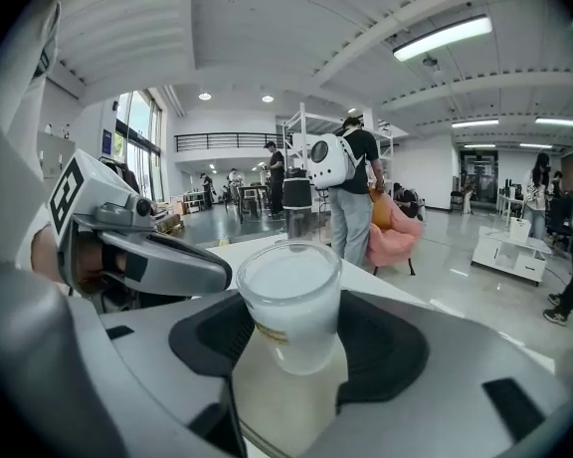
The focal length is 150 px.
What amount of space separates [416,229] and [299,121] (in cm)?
194.3

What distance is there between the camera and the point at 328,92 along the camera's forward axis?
206.9 cm

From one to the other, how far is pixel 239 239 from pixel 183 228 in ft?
5.90

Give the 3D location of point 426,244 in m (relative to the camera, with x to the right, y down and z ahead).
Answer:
(2.269, 0.298, 1.886)

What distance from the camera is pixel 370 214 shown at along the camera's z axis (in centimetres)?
114.7

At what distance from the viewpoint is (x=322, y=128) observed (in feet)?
6.68

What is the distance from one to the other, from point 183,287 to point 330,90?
3.39 meters

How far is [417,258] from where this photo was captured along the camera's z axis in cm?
159.9

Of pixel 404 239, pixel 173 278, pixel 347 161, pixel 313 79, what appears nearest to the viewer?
pixel 173 278

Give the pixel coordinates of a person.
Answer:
(357, 214)

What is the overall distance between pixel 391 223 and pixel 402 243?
37.9cm

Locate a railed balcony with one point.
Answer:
[224, 142]

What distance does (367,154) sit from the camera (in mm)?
1093

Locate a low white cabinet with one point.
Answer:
(512,252)

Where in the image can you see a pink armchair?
(397,232)

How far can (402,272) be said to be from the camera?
142.1 centimetres

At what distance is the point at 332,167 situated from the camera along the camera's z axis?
3.339ft

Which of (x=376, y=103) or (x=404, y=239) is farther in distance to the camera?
(x=376, y=103)

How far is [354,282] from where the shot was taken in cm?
29.5

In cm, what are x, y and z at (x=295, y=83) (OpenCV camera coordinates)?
(11.7, -244.6, 187.6)

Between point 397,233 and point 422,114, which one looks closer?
point 397,233
